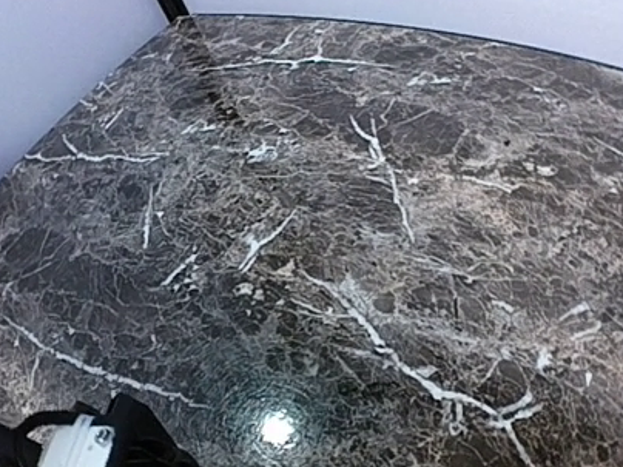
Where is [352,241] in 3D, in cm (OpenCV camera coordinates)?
(3.1, 0.6, 40.4)

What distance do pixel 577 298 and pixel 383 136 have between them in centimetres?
22.9

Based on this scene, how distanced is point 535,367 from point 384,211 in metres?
0.171

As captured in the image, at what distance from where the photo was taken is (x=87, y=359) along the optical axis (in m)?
0.404

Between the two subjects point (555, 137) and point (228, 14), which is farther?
point (228, 14)

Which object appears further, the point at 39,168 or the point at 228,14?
the point at 228,14

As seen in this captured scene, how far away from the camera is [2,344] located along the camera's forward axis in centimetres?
44.8

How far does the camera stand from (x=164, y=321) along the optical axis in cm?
40.6

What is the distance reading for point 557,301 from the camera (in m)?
0.321

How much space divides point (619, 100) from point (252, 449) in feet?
1.404

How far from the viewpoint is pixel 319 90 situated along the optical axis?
550 mm

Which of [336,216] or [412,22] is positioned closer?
[336,216]

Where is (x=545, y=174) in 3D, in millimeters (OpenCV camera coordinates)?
(185, -49, 392)

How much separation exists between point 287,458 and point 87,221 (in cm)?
34.9

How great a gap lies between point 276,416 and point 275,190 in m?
0.211

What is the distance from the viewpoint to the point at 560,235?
35.4 cm

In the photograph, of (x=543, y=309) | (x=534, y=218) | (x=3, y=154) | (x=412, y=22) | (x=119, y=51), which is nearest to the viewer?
(x=543, y=309)

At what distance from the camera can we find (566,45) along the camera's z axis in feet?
1.625

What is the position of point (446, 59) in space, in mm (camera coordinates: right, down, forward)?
(142, -185, 527)

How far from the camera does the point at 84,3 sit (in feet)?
2.420

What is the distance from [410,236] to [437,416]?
0.141m

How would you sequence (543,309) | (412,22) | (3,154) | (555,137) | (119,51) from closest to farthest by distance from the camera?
(543,309)
(555,137)
(412,22)
(3,154)
(119,51)

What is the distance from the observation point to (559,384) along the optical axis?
0.938 feet
